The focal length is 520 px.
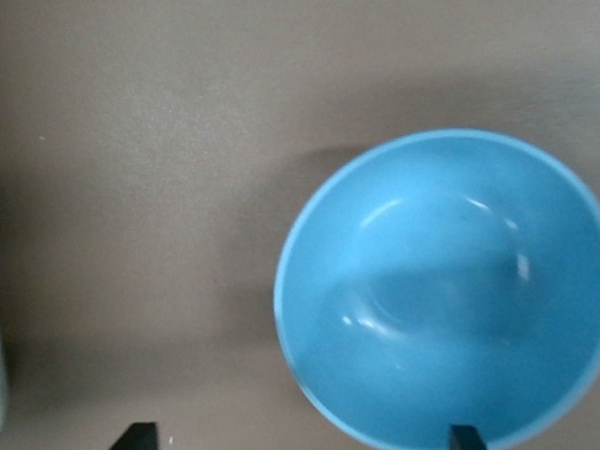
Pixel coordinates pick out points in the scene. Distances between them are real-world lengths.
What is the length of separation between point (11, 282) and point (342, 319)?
160 millimetres

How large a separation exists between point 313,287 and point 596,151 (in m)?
0.144

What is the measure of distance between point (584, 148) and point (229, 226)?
16.7cm

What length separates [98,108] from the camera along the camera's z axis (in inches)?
9.39

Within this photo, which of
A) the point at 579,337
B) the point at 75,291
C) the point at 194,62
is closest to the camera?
the point at 579,337

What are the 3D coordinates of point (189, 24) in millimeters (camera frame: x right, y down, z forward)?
(-47, -85, 231)

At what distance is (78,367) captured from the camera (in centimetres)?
26.1

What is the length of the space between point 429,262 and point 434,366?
0.048m

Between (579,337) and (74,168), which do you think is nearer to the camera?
(579,337)

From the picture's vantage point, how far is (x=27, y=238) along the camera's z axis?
0.822ft

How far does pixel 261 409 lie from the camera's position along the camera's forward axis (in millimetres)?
261

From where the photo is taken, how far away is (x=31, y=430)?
26.9 cm

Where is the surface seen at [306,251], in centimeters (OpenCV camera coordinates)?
(0.3, 1.1, 21.4)

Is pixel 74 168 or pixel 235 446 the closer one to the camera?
pixel 74 168

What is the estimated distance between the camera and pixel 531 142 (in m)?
0.231

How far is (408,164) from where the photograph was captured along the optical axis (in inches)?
8.56

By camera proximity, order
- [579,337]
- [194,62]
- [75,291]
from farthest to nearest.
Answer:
1. [75,291]
2. [194,62]
3. [579,337]

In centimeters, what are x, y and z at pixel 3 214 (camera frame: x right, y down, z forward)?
(-13.7, -0.5, 24.9)

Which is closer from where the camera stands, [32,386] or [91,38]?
[91,38]

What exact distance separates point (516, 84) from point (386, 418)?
157mm

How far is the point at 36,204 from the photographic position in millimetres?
247

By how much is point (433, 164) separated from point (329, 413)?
0.364 ft

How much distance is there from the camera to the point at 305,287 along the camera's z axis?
0.218m
